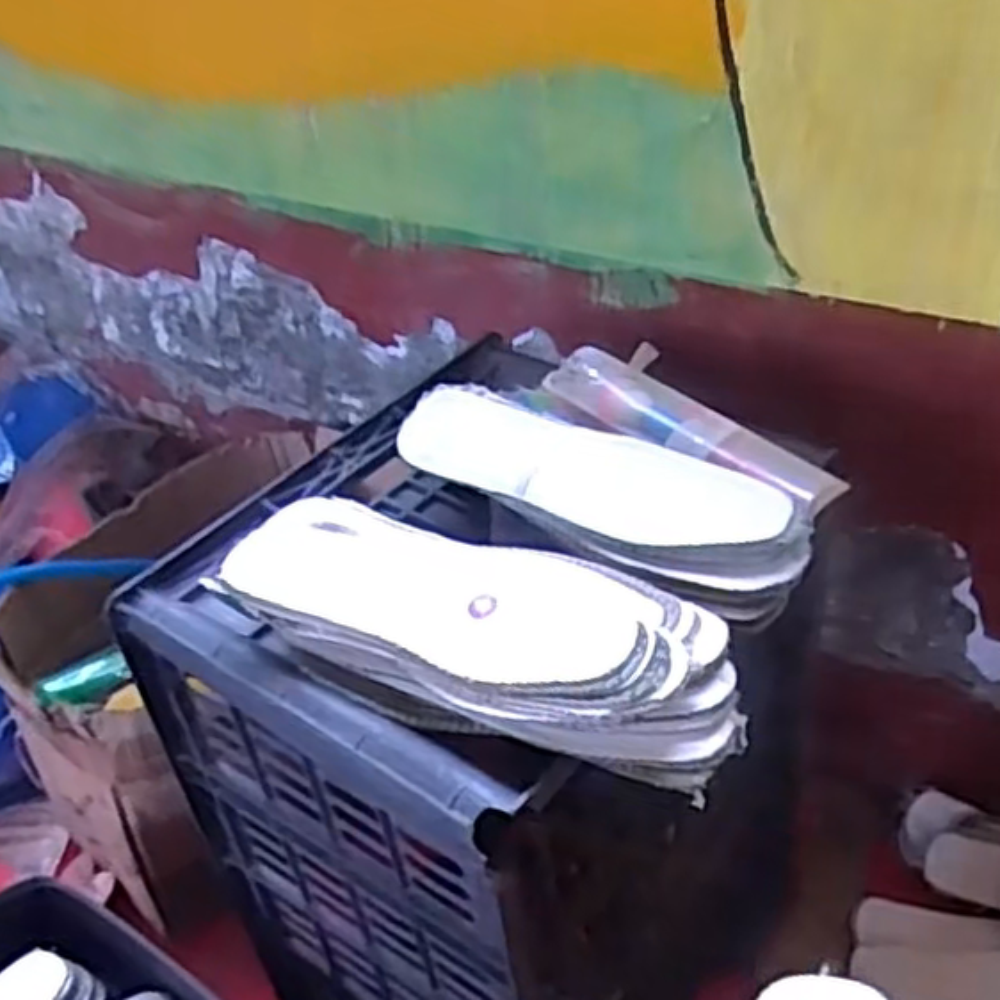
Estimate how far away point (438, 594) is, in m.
0.541
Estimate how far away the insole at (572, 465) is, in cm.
60.0
